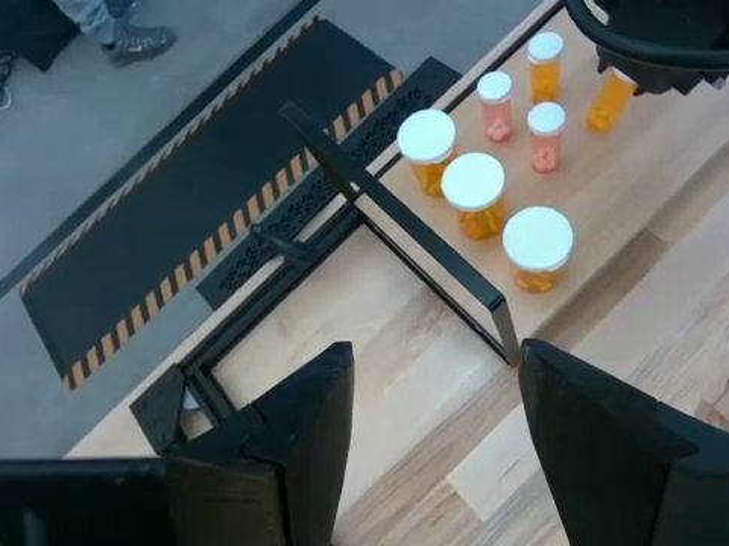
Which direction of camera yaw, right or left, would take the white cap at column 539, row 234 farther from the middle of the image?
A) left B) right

A

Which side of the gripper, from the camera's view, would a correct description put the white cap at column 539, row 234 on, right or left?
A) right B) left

A

